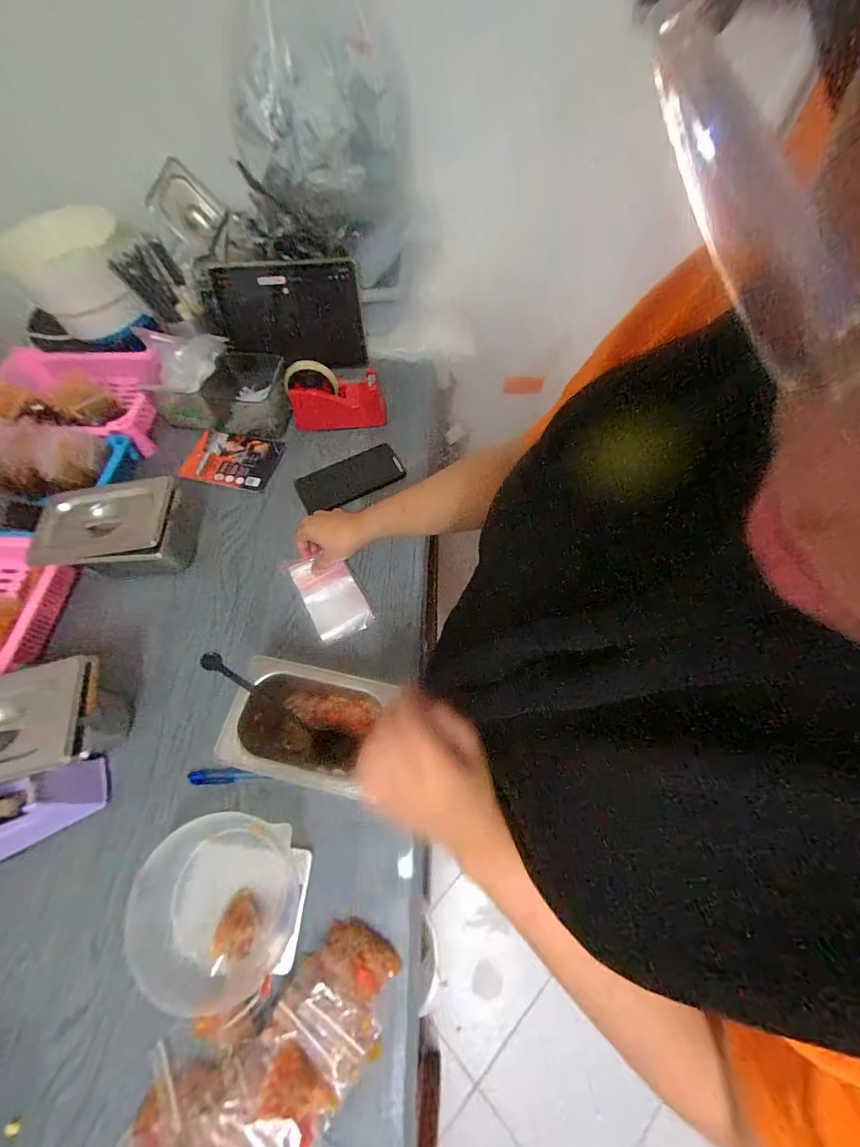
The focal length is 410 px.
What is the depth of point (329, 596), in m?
0.564
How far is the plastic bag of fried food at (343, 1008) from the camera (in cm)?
39.0
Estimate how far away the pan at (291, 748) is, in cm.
46.2
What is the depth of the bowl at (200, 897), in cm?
41.4
